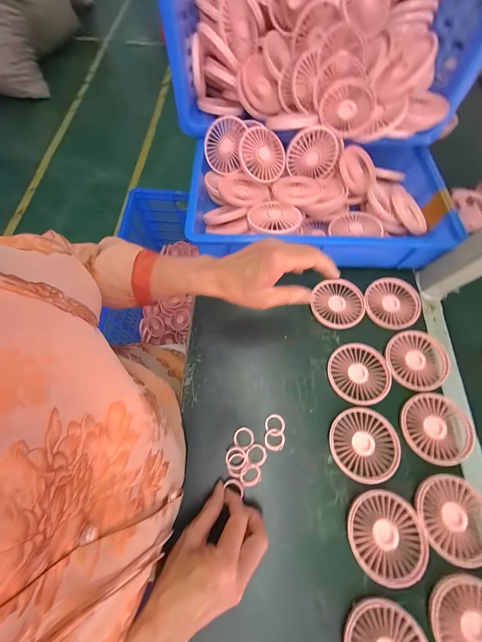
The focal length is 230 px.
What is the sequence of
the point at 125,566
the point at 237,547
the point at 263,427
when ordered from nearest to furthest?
the point at 125,566, the point at 237,547, the point at 263,427

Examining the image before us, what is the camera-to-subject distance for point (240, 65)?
0.39 metres

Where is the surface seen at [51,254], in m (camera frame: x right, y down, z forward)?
(-0.196, -0.069, 0.237)

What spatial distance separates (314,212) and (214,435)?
1.322ft

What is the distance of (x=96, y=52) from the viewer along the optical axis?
1.52 metres

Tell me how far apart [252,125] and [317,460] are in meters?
0.54

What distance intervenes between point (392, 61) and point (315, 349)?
487 mm

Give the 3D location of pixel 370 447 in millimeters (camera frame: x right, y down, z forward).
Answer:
(175, 172, 311)

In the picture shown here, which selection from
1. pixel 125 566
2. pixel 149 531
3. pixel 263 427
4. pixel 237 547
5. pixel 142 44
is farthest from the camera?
pixel 142 44

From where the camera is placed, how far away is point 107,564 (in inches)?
6.66

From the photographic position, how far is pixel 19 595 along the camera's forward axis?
0.12m

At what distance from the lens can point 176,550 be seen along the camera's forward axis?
243 mm

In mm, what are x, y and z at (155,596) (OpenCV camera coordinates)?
(-81, 261, 216)

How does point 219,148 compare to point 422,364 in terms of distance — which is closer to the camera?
point 422,364

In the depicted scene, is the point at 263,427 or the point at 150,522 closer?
the point at 150,522

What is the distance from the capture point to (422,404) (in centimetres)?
33.0

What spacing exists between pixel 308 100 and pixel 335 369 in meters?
0.47

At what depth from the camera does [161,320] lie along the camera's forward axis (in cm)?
94.5

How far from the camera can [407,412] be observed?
326mm

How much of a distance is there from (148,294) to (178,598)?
1.017ft

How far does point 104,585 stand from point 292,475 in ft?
0.74

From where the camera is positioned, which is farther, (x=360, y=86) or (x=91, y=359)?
(x=360, y=86)

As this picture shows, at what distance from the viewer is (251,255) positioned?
0.25 meters
